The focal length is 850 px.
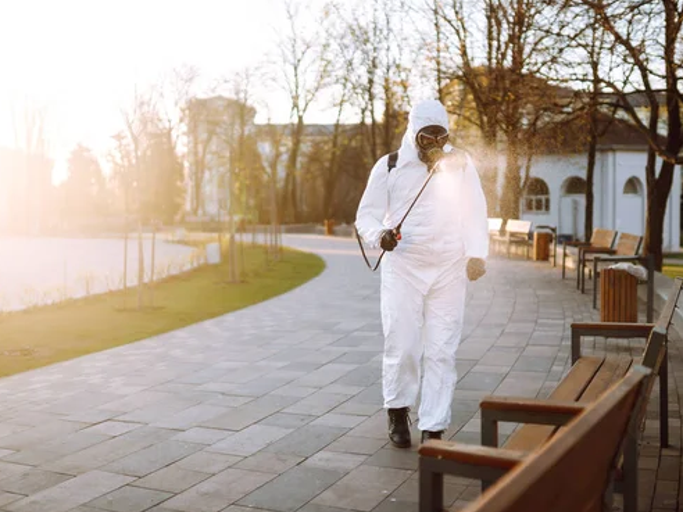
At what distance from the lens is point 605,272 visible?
30.3ft

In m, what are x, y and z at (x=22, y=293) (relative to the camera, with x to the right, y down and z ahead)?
(-5.71, 0.67, 15.32)

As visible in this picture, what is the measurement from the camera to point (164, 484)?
4.37m

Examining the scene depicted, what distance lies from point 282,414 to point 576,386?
8.10 feet

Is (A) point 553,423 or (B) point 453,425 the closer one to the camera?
(A) point 553,423

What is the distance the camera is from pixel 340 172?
59531 millimetres

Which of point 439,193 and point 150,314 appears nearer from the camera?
point 439,193

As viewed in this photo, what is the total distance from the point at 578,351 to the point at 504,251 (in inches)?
794

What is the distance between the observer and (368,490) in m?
4.19

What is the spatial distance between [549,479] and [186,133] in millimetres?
60465

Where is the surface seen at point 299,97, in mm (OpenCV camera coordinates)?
(-2572, -9624, 51806)

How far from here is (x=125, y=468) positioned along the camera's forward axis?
467 centimetres

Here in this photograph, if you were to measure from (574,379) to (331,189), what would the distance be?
52.1 metres

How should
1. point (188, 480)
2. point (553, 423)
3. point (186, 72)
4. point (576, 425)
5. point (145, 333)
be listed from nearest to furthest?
point (576, 425), point (553, 423), point (188, 480), point (145, 333), point (186, 72)

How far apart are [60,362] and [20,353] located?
3.29 ft

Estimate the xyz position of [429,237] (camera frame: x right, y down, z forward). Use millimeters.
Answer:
(500, -102, 4819)

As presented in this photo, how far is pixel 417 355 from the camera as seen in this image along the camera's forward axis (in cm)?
493

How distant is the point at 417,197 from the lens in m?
4.80

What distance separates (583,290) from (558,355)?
637 cm

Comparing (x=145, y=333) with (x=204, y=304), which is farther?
(x=204, y=304)

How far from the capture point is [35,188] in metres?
64.0

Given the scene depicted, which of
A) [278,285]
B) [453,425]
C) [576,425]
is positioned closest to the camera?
[576,425]

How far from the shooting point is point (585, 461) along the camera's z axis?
1753 millimetres
